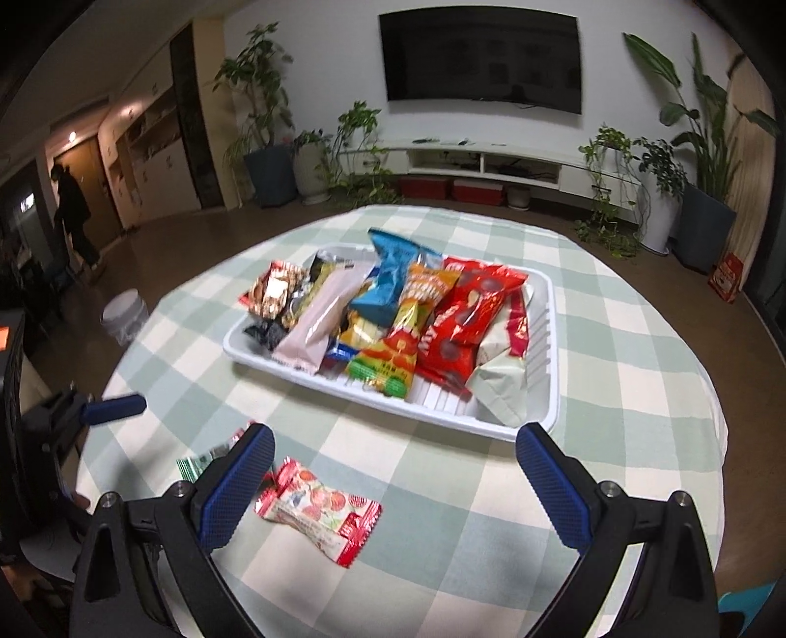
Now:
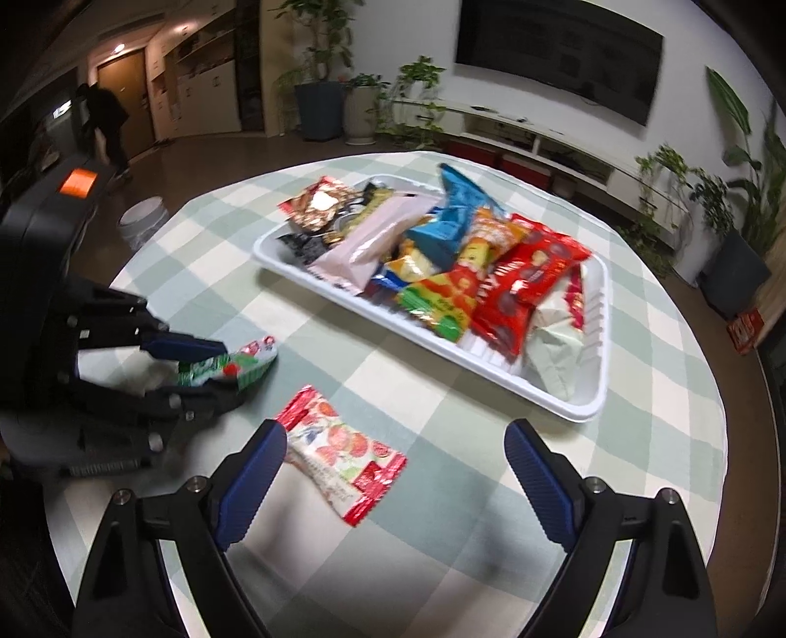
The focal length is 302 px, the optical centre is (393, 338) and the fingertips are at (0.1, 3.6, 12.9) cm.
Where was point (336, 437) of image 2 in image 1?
[316, 497]
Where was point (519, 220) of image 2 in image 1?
[451, 263]
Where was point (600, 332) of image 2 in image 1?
[547, 349]
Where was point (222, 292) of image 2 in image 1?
[205, 385]
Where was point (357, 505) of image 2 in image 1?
[346, 550]
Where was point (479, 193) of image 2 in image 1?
[411, 248]
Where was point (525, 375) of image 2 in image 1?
[479, 409]
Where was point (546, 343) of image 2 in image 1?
[486, 379]
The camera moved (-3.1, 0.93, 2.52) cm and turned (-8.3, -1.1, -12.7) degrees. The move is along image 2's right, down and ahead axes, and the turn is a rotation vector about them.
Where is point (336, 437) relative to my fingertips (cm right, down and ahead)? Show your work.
In image 1: (316, 497)
Lens distortion: too large to triangulate
Estimated depth ~ 15.0 cm
Right of the camera ~ -3.0 cm
Down from the camera ~ 5.2 cm
From the fingertips = (right, down, depth) - fingertips = (-3.0, 5.2, 15.0) - (0.1, 3.6, 12.9) = (-3.1, 1.6, 2.1) cm
Would the fingertips close on that exact spot? no
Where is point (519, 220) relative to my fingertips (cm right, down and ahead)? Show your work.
In image 1: (451, 263)
Lens distortion: too large to triangulate
Estimated depth ~ 22.1 cm
Right of the camera ~ 10.4 cm
Down from the camera ~ -9.9 cm
From the fingertips = (right, down, depth) - fingertips = (10.4, -9.9, 22.1) - (0.1, 3.6, 12.9) = (10.3, -13.5, 9.2) cm
Would the fingertips close on that exact spot? no
